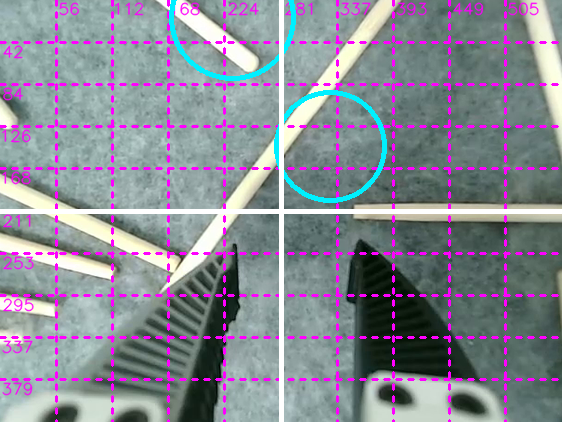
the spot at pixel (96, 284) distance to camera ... 14.7 cm
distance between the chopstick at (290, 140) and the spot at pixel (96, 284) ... 8.4 cm
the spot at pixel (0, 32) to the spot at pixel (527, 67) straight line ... 16.9 cm
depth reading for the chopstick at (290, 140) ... 13.3 cm
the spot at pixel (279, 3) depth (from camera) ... 13.1 cm
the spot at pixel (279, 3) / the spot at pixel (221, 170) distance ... 5.5 cm
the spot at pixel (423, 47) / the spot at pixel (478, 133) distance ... 3.2 cm
